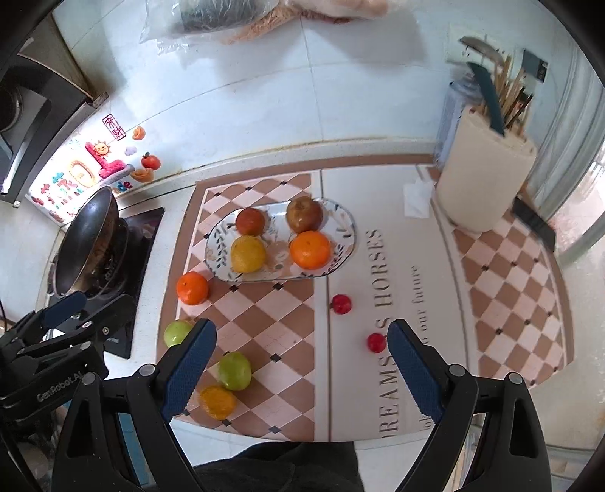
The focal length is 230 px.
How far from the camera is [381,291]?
1.161 feet

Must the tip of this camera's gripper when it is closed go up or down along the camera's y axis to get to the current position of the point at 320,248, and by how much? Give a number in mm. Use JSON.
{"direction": "up", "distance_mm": 49}

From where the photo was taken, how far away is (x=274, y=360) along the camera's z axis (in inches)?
13.19

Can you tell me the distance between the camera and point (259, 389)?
12.45 inches

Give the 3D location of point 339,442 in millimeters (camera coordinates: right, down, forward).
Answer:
(57, 276, 264)

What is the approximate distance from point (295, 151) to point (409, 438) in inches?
23.30

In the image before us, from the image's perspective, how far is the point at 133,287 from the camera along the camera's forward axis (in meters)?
0.444

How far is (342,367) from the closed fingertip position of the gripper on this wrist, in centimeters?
23.0

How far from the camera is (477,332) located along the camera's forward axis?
0.942 ft

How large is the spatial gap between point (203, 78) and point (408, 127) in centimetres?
43.8

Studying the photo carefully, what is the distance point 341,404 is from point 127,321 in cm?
29.6

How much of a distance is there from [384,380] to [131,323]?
513mm

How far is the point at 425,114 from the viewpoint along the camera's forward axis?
0.381 meters

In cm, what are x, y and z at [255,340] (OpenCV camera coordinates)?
(-7.4, 13.4, 35.5)

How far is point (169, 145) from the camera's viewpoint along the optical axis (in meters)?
0.451

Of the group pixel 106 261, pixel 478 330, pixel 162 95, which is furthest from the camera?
pixel 106 261

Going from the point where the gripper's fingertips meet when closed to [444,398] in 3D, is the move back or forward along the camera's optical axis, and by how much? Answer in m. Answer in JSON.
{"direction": "back", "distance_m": 0.071}

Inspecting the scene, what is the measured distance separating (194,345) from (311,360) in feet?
0.889

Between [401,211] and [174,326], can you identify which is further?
[401,211]

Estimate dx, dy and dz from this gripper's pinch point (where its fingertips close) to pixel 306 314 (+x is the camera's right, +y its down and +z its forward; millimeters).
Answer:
(8, 53, 231)

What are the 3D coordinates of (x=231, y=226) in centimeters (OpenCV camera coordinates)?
(-13.9, -6.0, 45.0)

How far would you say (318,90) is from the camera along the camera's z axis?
0.361 metres

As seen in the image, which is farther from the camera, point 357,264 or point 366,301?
point 357,264

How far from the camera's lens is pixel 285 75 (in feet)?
1.084

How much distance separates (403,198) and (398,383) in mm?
341

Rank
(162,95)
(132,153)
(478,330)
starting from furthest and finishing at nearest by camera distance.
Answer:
(132,153) > (162,95) > (478,330)
